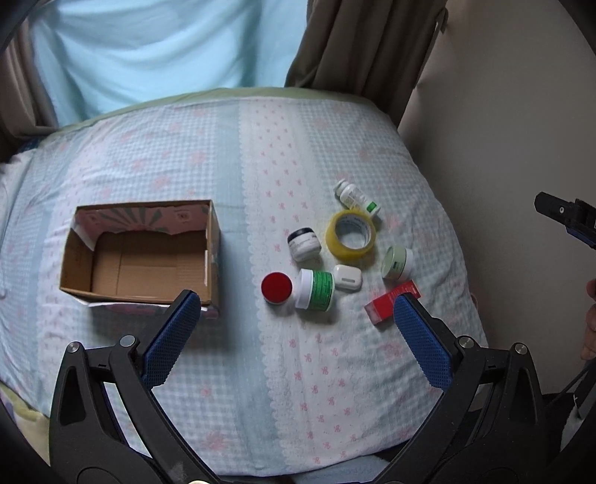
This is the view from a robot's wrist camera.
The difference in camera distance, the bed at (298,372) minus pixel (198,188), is -5.5 inches.
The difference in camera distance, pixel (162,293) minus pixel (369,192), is -6.9 inches.
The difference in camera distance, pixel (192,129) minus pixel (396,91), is -7.4 inches.
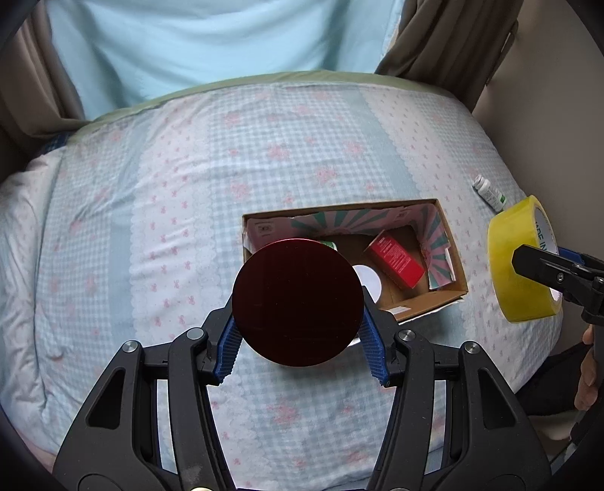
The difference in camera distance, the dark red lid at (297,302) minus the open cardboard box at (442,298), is -8.2 inches.
